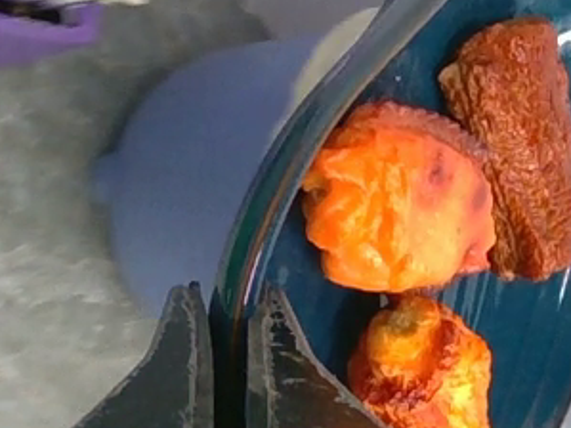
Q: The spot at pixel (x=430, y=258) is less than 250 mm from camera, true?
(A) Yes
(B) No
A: (A) Yes
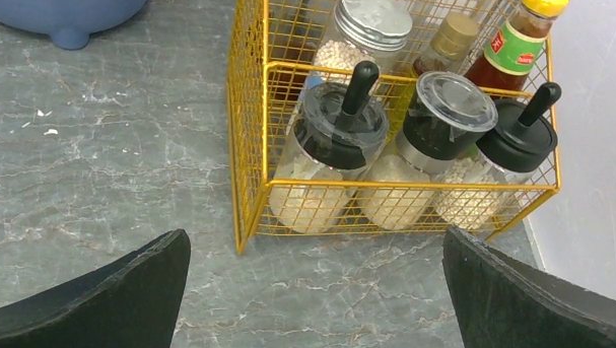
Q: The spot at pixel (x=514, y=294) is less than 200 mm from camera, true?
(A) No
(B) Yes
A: (B) Yes
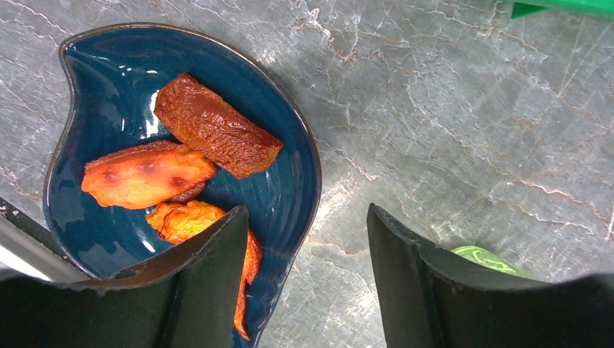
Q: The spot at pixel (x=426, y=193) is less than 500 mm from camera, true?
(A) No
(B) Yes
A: (B) Yes
